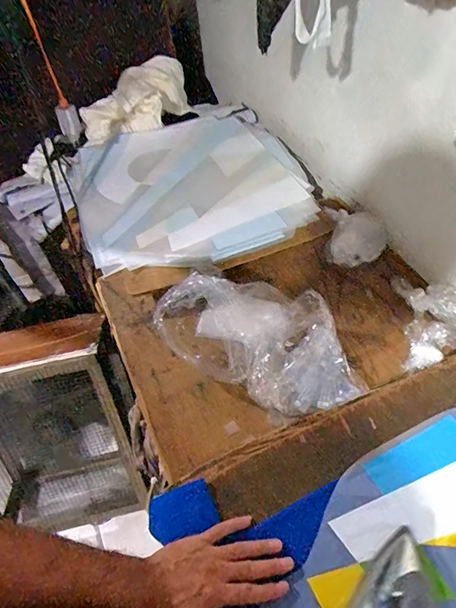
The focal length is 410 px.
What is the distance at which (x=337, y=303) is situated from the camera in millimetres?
810

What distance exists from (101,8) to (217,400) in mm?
888

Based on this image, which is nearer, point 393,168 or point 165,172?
point 393,168

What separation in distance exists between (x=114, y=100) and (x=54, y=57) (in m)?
0.37

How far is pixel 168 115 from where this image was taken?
1.16 m

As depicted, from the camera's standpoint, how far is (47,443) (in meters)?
1.31

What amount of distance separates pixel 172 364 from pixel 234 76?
3.312 ft

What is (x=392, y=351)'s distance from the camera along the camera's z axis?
732mm

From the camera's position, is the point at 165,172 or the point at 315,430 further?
the point at 165,172

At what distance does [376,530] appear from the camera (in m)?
0.52

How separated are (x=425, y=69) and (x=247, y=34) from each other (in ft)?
2.25

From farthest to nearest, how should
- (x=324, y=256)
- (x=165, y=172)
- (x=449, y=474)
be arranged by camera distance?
(x=165, y=172) > (x=324, y=256) > (x=449, y=474)

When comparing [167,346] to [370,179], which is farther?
[370,179]

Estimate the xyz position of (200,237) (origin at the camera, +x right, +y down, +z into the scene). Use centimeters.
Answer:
(-5.8, -13.9, 85.3)

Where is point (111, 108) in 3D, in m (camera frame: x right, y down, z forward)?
(-0.316, -0.533, 1.112)

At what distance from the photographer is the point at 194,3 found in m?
1.36

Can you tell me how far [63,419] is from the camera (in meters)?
1.29

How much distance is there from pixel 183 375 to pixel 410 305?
0.44m

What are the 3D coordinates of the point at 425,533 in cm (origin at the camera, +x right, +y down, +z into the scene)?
(24.9, 29.0, 51.5)

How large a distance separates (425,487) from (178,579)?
1.121ft

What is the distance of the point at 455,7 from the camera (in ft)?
1.83

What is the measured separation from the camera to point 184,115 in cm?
117.8

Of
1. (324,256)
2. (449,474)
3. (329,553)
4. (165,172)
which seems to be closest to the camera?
(329,553)
